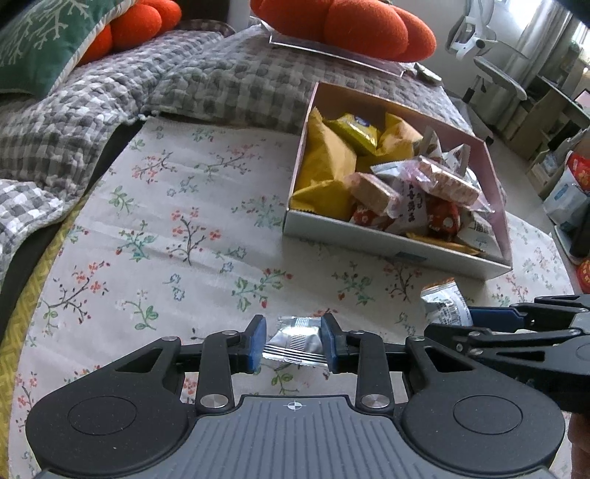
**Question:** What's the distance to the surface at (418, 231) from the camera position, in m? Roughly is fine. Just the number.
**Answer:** 0.26

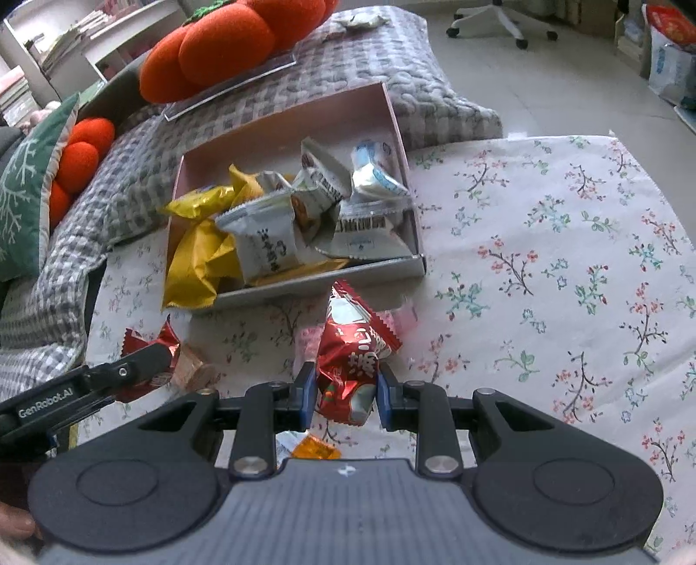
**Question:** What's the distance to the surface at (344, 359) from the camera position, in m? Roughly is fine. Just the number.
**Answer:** 0.13

